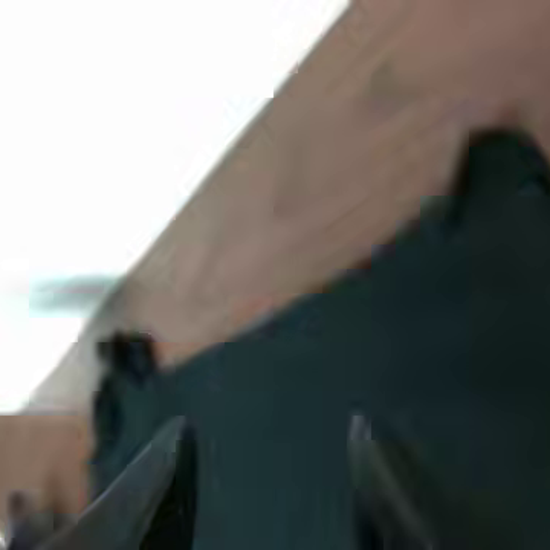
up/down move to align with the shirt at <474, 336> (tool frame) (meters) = down 0.039
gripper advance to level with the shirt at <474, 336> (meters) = 0.105
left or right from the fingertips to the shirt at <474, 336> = right
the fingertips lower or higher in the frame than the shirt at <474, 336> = lower
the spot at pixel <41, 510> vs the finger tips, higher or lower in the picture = lower
